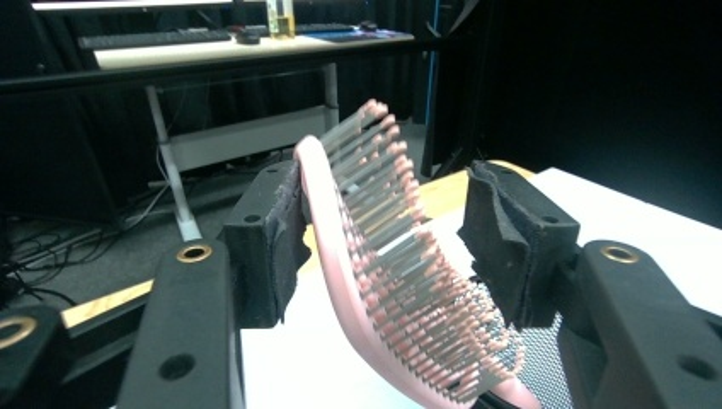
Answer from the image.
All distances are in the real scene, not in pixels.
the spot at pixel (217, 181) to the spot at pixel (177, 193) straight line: 0.46 metres
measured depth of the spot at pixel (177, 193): 1.46 metres
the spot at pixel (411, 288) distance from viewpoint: 0.10 metres
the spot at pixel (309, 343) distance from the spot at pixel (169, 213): 1.65 metres
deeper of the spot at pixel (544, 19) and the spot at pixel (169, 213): the spot at pixel (169, 213)
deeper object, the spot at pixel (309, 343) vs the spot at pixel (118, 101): the spot at pixel (118, 101)
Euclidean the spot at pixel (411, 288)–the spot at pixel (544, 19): 1.30 metres
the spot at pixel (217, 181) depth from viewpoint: 1.91 metres
